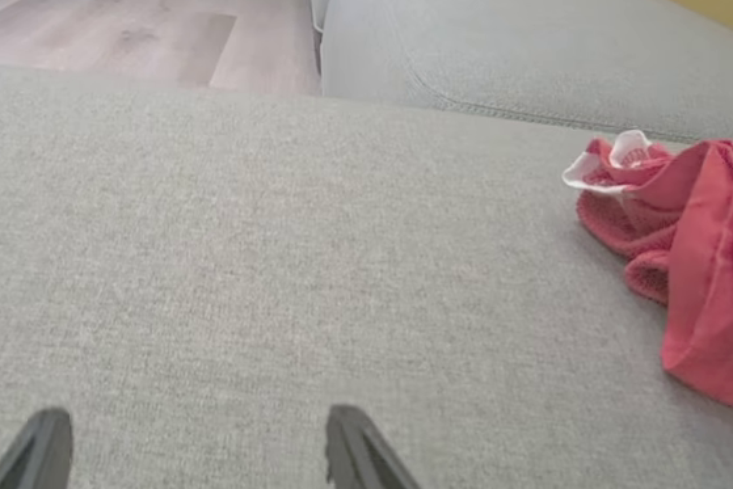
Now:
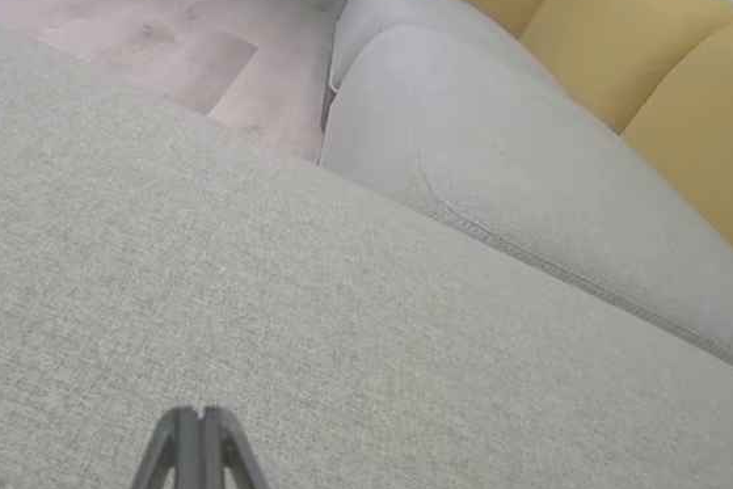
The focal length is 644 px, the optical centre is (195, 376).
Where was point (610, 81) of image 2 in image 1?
out of view
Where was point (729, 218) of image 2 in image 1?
out of view
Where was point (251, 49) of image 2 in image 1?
[230, 19]
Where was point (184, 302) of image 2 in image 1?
[183, 235]
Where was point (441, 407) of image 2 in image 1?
[446, 260]
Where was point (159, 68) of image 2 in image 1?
[146, 67]
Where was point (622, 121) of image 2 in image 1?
out of view
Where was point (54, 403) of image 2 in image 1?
[85, 339]
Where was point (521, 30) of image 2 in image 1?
out of view
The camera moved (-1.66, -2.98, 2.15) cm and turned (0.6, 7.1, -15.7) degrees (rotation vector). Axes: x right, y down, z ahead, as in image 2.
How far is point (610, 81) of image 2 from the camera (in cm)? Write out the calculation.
Same point in image 1: out of view, so can't triangulate
Estimated depth ≈ 154.5 cm
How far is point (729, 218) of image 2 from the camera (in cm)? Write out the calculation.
Same point in image 1: out of view, so can't triangulate
Estimated depth ≈ 99.7 cm
